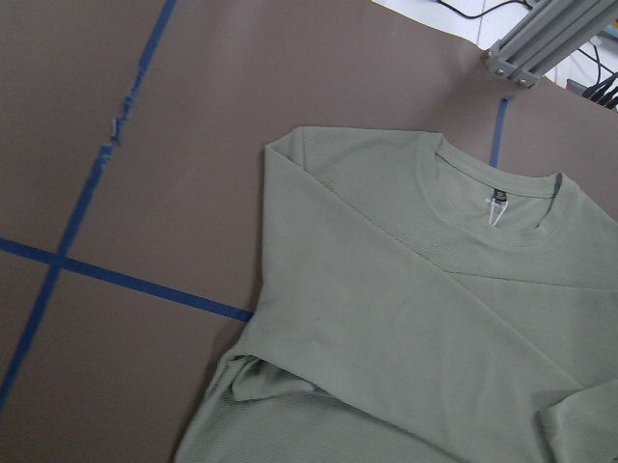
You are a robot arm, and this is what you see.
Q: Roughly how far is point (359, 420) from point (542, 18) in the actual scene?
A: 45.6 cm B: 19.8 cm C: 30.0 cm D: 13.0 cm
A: A: 45.6 cm
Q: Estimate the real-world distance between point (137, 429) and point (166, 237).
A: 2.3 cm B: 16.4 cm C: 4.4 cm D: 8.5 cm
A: B: 16.4 cm
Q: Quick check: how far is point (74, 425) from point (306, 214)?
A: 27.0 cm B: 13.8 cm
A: A: 27.0 cm
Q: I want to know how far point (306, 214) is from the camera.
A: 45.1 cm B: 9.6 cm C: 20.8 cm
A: A: 45.1 cm
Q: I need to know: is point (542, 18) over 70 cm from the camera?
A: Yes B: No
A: B: No
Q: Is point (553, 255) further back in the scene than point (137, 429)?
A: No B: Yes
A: B: Yes
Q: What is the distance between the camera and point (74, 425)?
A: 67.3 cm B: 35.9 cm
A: B: 35.9 cm
